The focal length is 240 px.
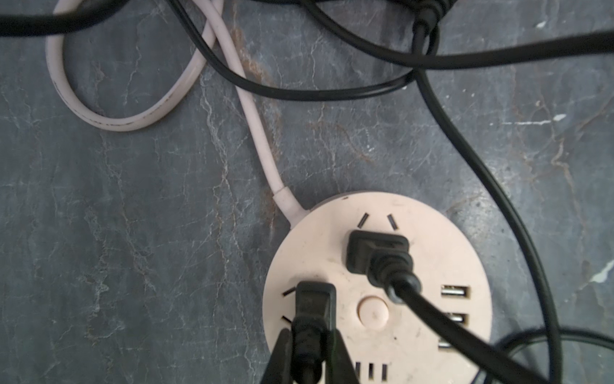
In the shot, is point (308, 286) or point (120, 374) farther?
point (120, 374)

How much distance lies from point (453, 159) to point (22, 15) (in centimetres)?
28.0

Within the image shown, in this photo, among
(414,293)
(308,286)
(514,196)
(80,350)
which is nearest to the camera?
(414,293)

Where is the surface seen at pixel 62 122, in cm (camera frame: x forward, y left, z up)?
(15.9, 15.5, 4.1)

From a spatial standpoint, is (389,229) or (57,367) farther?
(57,367)

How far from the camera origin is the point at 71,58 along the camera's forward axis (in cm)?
15.8

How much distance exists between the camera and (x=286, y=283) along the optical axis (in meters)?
0.118

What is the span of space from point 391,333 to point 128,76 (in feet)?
0.669

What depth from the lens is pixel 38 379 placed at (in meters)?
0.161

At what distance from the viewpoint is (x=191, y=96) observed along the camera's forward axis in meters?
0.152

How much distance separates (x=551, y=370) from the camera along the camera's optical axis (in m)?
0.123

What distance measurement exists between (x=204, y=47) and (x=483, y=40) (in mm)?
153

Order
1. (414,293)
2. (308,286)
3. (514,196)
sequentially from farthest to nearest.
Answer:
(514,196), (308,286), (414,293)

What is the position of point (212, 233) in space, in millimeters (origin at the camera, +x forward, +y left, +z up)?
(151, 58, -24)

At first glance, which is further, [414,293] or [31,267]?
[31,267]

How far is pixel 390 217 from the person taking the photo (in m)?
0.114

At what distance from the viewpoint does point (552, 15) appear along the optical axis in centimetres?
13.4

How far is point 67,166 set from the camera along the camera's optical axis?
0.159 metres

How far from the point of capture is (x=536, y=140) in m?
0.135

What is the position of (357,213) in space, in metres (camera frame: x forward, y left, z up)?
(0.115, -0.024, -0.010)

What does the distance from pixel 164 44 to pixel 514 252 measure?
23.7 cm

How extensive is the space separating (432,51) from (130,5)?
180 millimetres

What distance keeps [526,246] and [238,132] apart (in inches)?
6.20
